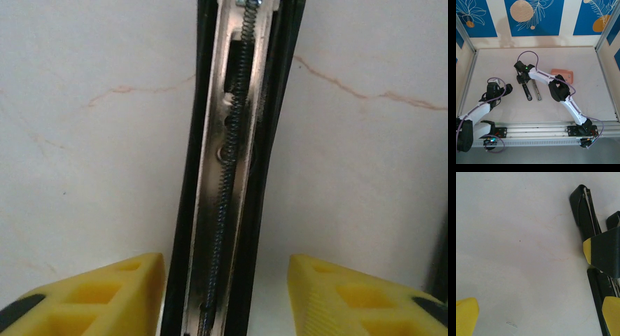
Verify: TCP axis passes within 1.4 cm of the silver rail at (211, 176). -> No.
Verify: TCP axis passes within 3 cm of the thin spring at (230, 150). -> No.
